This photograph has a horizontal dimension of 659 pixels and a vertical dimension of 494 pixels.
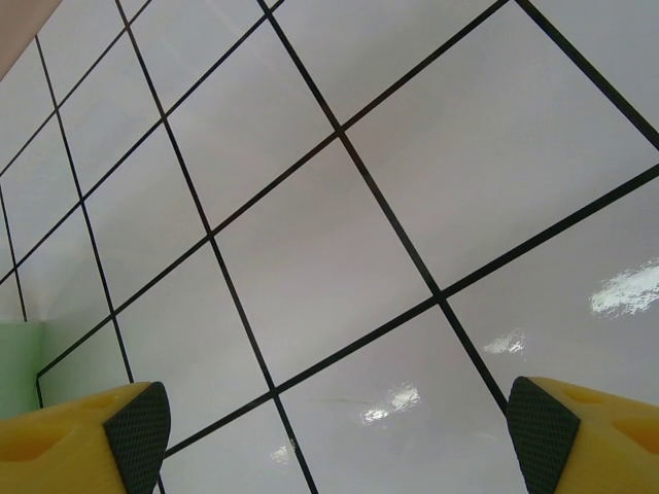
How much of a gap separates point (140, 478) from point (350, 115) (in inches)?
7.17

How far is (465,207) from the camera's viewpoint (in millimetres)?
179

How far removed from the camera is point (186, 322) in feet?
0.81

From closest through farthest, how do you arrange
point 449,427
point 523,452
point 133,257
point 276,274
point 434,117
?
point 523,452 < point 449,427 < point 434,117 < point 276,274 < point 133,257

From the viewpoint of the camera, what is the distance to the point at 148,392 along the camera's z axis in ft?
0.28

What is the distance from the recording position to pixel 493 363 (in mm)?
166

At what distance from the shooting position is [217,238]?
0.799 ft

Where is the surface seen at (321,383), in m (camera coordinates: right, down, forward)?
(-0.004, 0.065, 0.200)

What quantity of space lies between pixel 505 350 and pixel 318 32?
0.19 m

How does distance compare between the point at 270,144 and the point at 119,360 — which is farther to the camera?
the point at 119,360

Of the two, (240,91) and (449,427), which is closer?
(449,427)

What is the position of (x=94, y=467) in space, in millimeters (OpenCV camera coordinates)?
(-39, 36, 67)

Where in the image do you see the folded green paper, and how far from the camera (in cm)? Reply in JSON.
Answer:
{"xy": [15, 360], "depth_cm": 30.1}

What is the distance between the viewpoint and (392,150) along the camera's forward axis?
19.9cm

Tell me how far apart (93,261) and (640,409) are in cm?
32.2

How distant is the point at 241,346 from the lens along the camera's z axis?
225mm

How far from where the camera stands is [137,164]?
0.29 metres

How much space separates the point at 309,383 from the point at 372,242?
7.7 cm
